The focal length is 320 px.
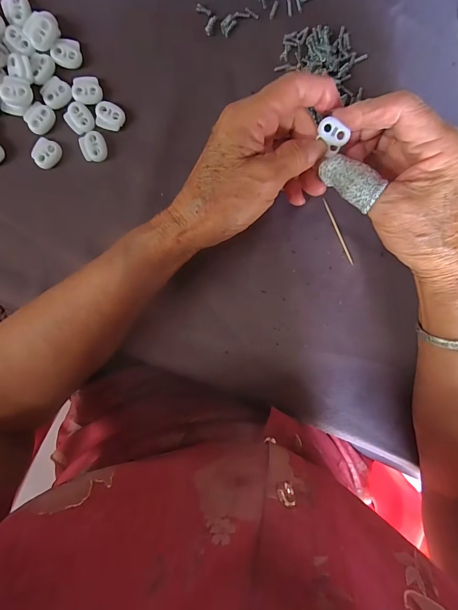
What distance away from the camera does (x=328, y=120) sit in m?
0.218

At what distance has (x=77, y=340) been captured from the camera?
22.2 cm

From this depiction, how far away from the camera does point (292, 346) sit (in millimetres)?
286

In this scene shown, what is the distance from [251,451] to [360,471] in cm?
24.3

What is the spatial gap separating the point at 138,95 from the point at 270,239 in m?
0.154

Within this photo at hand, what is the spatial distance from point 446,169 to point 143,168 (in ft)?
0.698

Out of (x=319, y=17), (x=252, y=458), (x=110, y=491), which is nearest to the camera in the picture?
(x=110, y=491)

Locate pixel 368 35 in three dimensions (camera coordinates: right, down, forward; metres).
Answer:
(0.113, -0.218, 0.259)

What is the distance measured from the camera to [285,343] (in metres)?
0.286

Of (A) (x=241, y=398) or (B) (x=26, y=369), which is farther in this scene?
(A) (x=241, y=398)

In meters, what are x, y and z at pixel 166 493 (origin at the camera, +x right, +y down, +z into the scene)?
(-0.035, 0.107, 0.182)

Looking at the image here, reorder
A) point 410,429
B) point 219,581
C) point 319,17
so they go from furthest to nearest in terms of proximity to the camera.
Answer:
point 410,429 > point 319,17 > point 219,581

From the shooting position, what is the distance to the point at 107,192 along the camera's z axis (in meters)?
0.261

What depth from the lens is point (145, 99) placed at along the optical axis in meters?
0.254

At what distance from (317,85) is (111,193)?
0.557 feet

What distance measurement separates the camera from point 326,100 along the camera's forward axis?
8.35 inches

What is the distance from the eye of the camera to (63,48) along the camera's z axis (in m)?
0.241

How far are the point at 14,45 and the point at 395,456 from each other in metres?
0.472

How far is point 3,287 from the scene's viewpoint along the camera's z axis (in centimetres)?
26.5

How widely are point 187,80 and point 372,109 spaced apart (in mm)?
146

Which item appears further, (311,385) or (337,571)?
(311,385)

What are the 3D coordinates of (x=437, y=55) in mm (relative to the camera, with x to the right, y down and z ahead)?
(174, -209, 268)

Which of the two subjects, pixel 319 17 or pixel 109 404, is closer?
pixel 319 17
